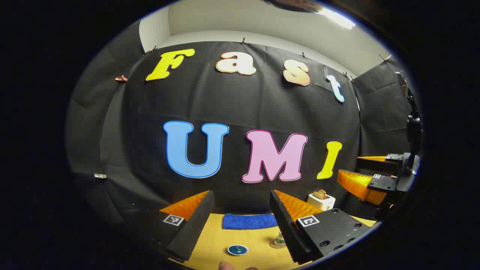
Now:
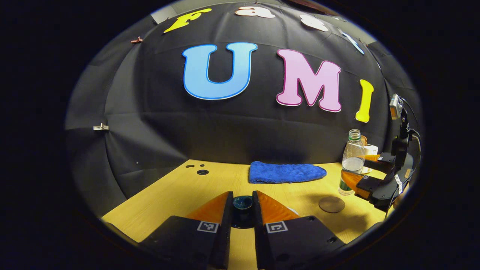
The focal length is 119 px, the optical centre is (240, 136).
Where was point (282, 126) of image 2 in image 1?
[246, 194]
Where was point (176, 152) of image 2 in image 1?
[163, 200]
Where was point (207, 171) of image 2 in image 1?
hidden
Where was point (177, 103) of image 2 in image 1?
[163, 172]
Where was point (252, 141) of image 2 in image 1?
[224, 203]
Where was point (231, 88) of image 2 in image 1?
[206, 170]
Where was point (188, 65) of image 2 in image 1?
[169, 143]
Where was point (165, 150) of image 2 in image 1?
[155, 201]
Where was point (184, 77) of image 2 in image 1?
[167, 152]
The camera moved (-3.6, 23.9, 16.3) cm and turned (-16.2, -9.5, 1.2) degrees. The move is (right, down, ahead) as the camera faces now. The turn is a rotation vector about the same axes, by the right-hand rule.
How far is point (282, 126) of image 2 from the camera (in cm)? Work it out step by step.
Match in image 1: (246, 194)
Lens distortion: too large to triangulate
Depth by eye ≈ 49.9 cm
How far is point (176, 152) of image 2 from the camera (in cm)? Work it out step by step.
Match in image 1: (163, 200)
Lens distortion: too large to triangulate
Depth by eye ≈ 60.4 cm
